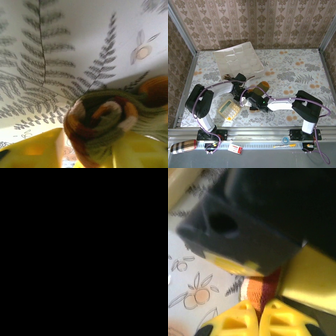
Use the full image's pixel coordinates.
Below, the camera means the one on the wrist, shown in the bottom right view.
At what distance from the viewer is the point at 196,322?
98 mm

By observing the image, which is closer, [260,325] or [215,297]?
[260,325]

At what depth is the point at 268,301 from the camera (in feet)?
0.28

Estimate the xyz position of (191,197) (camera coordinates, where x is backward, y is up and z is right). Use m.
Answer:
(-0.101, 0.038, -0.043)

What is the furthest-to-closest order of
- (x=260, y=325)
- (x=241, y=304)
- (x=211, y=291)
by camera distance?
(x=211, y=291) > (x=241, y=304) > (x=260, y=325)

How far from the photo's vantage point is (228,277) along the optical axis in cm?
11.0

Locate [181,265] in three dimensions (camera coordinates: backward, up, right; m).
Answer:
(-0.096, -0.009, -0.048)

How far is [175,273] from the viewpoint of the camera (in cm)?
9.5

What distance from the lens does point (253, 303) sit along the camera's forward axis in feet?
0.27

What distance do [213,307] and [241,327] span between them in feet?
0.13

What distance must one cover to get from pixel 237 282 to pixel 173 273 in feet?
0.15

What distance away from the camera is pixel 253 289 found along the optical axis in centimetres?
8.8

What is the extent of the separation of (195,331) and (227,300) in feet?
0.10

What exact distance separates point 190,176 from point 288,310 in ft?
0.32

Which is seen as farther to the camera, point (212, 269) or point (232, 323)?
point (212, 269)

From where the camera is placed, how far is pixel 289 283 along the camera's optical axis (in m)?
0.09

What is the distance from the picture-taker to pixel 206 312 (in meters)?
0.10
